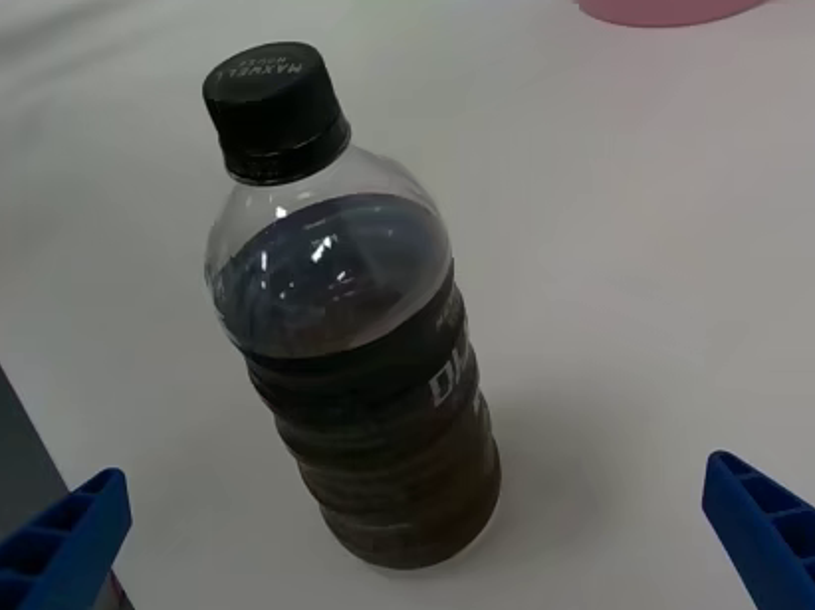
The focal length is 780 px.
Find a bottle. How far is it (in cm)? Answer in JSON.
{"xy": [340, 290], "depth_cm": 19.7}
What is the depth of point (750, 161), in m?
0.409
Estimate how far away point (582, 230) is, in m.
0.396
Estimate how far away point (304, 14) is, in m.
0.682
